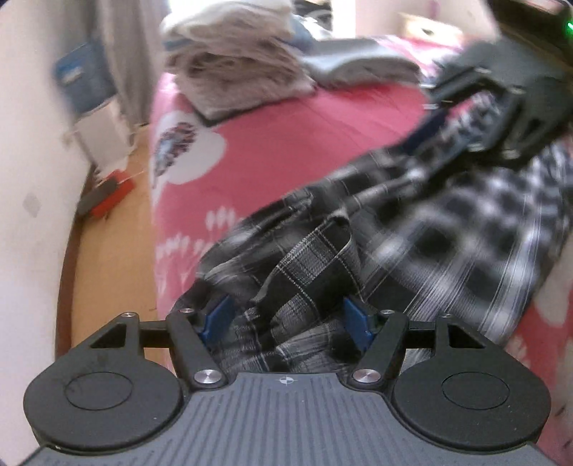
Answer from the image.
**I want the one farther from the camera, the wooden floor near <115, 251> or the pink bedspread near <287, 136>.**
wooden floor

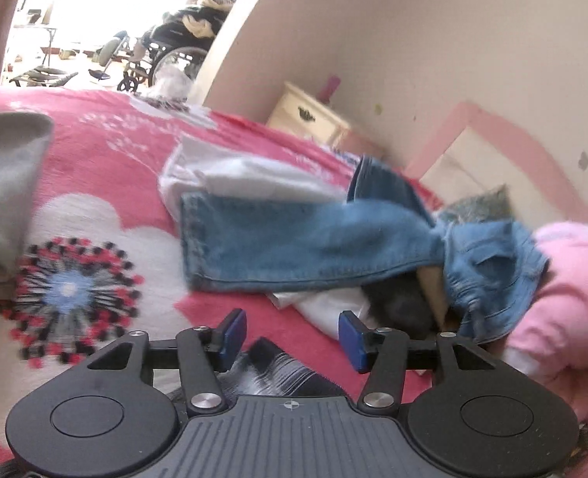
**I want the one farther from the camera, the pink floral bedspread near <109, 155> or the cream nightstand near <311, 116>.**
cream nightstand

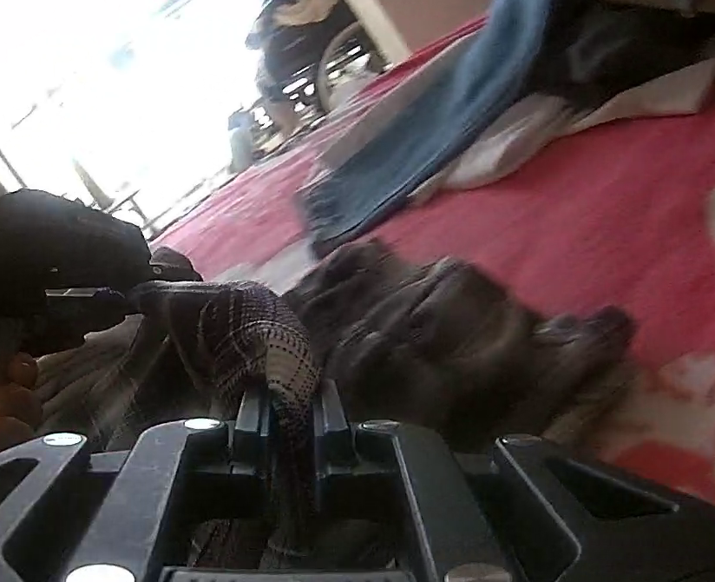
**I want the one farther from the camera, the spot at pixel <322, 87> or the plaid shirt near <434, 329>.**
spot at pixel <322, 87>

